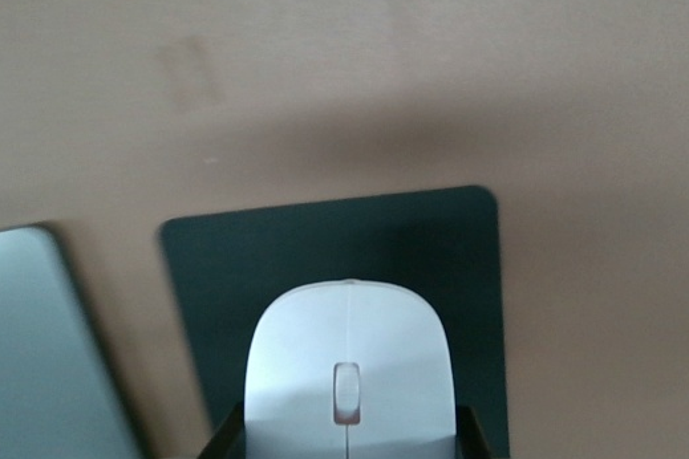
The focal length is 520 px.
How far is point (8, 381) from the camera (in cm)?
26.3
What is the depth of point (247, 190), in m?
0.240
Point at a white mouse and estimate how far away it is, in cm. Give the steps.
Pixel: (349, 392)
Edges: (246, 414), (454, 414)
Apparent span = 454 - 246 = 208 px
Physical span ~ 5.6 cm
Distance from the camera = focal length * physical span / apparent span = 520 * 5.6 / 208 = 14.0 cm
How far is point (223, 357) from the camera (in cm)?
26.8
